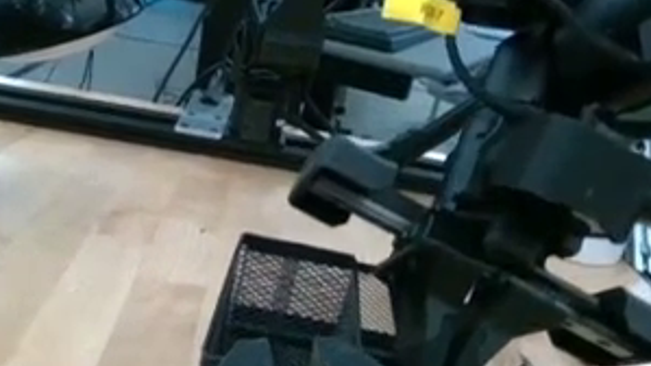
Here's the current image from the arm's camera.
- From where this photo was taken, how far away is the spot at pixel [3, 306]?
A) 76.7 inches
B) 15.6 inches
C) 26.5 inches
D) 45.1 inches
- B) 15.6 inches
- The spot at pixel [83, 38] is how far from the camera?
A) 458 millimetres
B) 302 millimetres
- A) 458 millimetres
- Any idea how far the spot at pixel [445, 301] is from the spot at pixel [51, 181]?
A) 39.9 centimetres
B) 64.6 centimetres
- A) 39.9 centimetres
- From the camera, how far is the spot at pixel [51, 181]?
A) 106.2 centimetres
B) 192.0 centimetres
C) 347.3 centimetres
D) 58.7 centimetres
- D) 58.7 centimetres
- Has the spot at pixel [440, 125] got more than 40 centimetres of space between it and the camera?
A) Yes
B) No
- A) Yes
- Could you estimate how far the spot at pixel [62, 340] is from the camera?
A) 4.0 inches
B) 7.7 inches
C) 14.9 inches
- C) 14.9 inches
